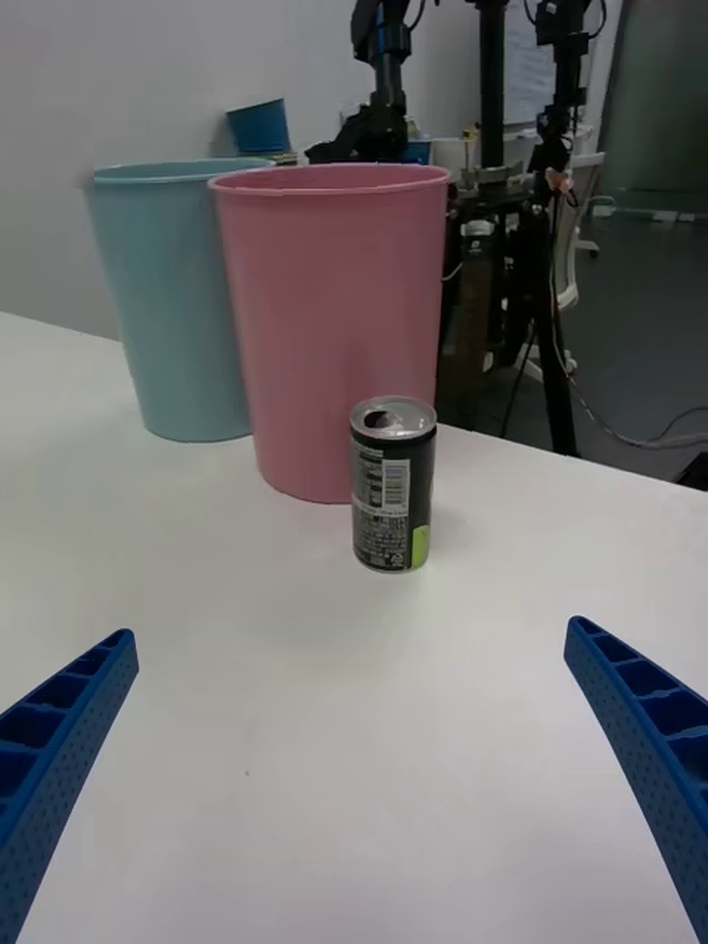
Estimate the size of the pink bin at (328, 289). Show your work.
Physical size ≈ 26.6 cm
Opposite edges: (328, 165), (328, 502)
Size in the image = 502 − 165 = 337 px
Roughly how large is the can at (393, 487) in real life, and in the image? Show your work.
Physical size ≈ 11.1 cm
Opposite edges: (393, 397), (393, 571)
Size in the image = 571 − 397 = 174 px
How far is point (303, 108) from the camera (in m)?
2.160
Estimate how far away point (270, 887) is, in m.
0.227
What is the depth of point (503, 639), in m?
0.330
